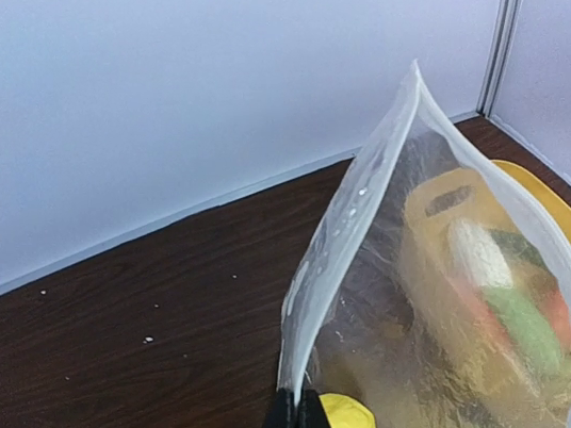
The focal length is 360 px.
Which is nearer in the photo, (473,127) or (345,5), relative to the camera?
(345,5)

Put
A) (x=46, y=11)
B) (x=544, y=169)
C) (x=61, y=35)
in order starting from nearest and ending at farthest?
1. (x=46, y=11)
2. (x=61, y=35)
3. (x=544, y=169)

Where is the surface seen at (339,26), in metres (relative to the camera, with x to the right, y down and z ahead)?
(0.077, -0.274, 0.469)

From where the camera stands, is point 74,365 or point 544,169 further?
point 544,169

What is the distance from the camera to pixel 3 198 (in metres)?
0.406

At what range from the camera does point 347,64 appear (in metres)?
0.518

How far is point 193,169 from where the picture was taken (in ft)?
1.727

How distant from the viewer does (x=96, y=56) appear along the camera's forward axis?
362mm

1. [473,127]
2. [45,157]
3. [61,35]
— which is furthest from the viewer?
[473,127]

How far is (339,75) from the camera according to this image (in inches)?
20.67

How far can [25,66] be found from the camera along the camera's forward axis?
324 mm

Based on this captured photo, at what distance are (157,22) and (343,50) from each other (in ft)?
0.899

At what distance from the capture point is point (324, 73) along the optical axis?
51.3cm

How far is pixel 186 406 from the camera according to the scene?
345mm

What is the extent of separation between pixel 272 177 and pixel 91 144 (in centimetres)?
28.9

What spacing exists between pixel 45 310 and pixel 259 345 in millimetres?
329

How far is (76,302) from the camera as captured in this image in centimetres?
44.3

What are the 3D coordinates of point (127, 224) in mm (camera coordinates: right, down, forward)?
(-251, 15, 532)

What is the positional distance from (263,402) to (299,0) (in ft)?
1.620

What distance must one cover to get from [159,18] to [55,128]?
191 millimetres

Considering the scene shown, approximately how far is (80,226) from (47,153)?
5.29 inches

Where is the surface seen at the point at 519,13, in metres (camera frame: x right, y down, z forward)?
(0.464, -0.404, 0.533)
